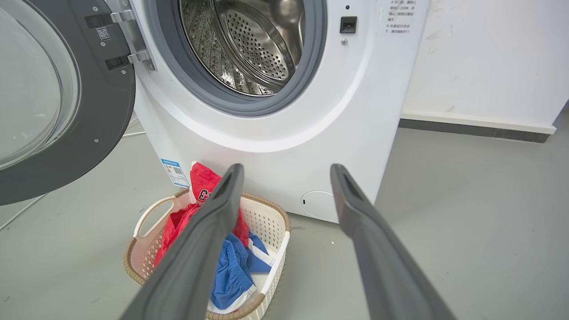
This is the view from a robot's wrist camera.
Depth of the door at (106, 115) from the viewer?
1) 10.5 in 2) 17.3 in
2
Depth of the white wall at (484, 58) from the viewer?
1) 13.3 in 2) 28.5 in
2
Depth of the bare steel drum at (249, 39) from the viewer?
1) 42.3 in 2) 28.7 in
2
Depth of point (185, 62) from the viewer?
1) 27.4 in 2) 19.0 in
2
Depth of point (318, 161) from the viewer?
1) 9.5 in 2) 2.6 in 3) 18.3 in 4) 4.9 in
3
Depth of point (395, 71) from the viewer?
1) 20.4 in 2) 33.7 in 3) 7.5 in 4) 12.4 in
4
